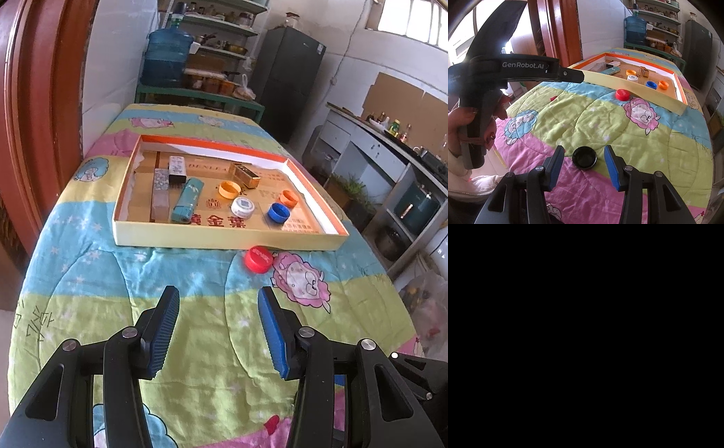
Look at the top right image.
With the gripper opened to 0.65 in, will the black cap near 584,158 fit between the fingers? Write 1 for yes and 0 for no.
0
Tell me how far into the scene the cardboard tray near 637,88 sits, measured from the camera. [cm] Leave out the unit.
19.3
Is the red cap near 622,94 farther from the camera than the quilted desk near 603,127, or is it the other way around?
red cap
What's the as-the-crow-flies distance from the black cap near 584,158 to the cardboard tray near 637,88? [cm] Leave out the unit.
17.3
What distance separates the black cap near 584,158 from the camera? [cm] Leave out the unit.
12.7
